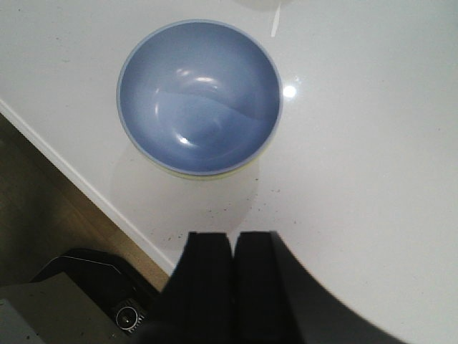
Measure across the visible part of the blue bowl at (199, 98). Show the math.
Actual size ≈ 13.3 cm
Edges: (117, 98), (280, 98)
Apparent size = 280 - 117 = 163 px
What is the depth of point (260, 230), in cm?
32.3
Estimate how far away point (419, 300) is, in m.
0.307
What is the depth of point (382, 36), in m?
0.396
